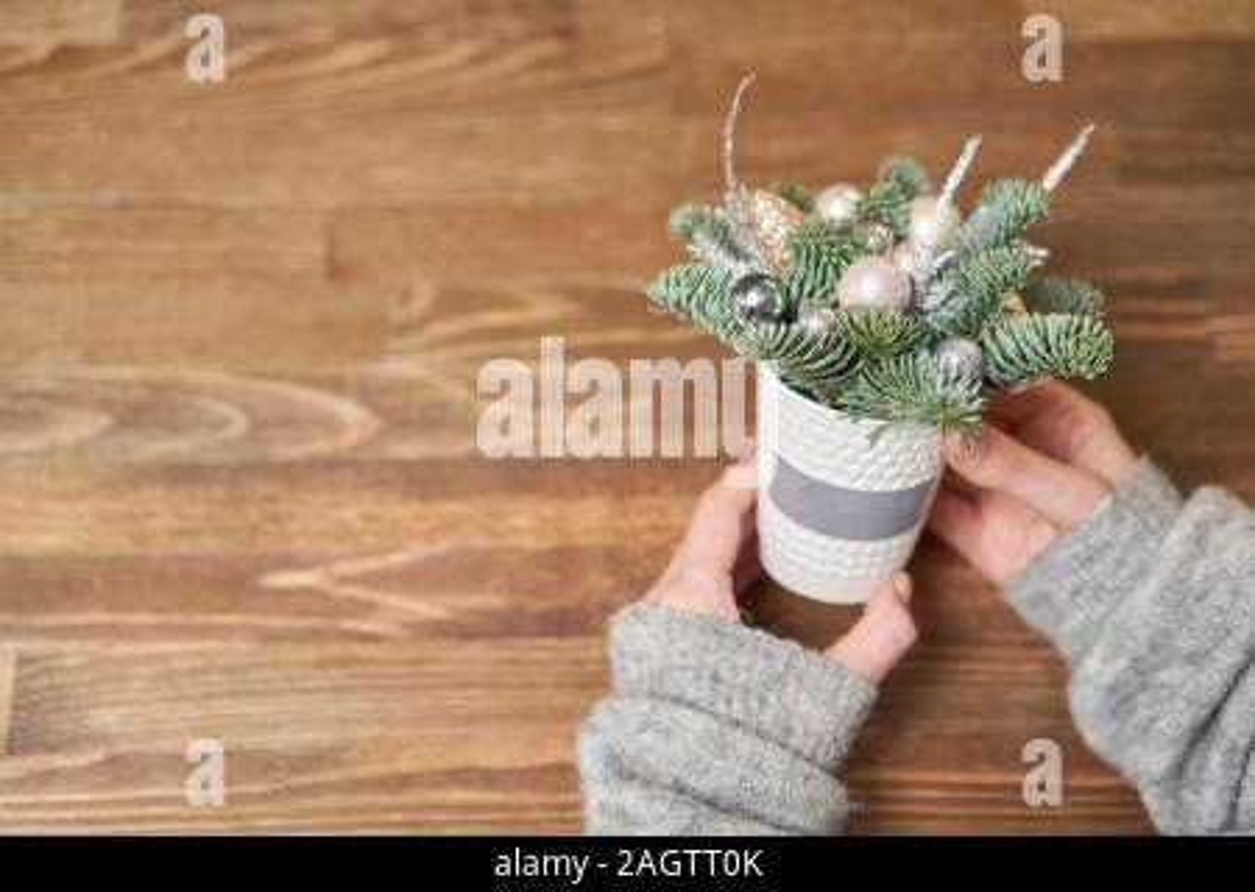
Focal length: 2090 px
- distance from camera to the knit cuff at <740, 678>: 90.7 cm
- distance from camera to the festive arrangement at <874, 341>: 78.5 cm
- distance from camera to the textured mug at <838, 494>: 88.4 cm
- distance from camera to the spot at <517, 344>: 107.8 cm
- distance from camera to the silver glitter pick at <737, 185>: 81.3 cm
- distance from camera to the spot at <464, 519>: 103.0 cm
